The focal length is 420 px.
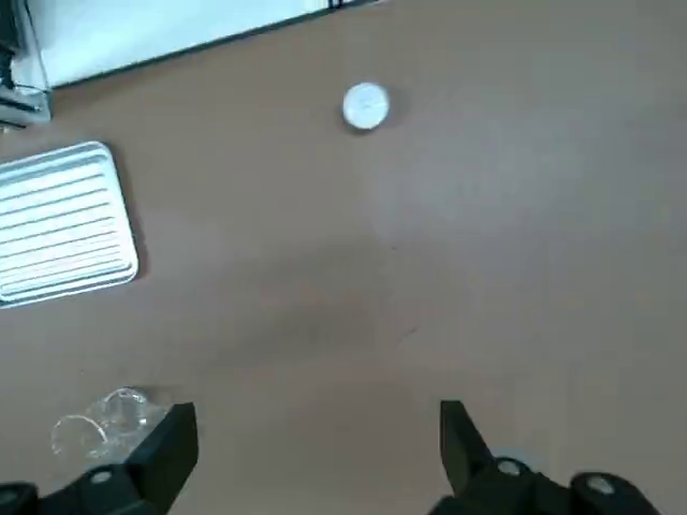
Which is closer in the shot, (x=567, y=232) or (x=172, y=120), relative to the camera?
(x=567, y=232)

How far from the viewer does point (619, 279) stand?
501 mm

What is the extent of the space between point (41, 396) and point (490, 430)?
656mm

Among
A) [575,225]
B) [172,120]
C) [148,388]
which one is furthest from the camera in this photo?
[148,388]

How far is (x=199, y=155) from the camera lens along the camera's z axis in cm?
55.3

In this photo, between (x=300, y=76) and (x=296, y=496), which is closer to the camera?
(x=300, y=76)

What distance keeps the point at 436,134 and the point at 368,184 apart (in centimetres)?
10.2

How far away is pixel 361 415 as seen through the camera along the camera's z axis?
1.842 feet

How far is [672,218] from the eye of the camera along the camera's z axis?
1.596 feet

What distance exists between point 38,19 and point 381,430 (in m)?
0.734

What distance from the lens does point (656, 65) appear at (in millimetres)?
473

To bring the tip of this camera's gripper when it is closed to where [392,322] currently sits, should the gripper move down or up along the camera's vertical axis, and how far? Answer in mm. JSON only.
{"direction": "down", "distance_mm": 28}

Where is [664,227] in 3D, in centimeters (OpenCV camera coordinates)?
(37.9, -3.7, 48.9)

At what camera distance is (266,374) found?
1.882 ft

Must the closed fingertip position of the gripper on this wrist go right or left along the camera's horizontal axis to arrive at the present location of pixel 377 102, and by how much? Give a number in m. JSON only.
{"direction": "right", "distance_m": 0.046}

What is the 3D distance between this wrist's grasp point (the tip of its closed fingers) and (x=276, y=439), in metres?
0.478

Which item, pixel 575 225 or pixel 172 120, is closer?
pixel 575 225

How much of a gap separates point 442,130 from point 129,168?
0.422 metres

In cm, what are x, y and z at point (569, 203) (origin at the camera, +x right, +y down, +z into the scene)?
(27.1, -6.8, 50.0)

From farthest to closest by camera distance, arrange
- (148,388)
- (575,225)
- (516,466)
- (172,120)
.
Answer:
(148,388) > (172,120) > (575,225) > (516,466)

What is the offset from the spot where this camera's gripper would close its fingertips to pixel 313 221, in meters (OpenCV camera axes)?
(-0.032, -0.104, 0.387)

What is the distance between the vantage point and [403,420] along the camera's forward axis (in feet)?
1.819

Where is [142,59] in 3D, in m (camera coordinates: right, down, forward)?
(-0.273, -0.269, 0.555)

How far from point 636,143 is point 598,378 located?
0.945 ft

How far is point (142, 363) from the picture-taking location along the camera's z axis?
59.7cm

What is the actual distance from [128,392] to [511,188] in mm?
596

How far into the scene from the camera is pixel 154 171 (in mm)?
564
